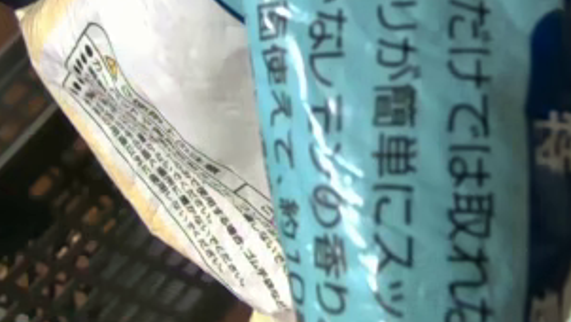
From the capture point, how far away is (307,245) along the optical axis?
0.064 m

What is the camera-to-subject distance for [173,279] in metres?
0.592

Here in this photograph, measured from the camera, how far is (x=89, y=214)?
0.525 meters

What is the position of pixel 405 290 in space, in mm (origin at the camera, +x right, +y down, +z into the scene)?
(11, 12, 58)

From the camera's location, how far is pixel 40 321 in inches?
21.98

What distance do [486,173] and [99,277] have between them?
1.768 feet

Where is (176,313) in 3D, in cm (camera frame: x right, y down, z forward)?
(-9.9, 14.2, 61.7)

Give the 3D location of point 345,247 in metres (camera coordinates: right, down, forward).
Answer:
(0.006, 0.008, 0.061)

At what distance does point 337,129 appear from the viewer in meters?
0.060

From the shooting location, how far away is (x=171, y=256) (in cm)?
57.8

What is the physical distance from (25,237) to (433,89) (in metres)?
0.349

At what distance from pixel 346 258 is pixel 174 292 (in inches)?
22.14

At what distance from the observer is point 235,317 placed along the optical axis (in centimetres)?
63.6

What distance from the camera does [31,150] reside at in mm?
468

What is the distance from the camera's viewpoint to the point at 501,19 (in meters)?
0.054

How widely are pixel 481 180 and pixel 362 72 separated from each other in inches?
0.60
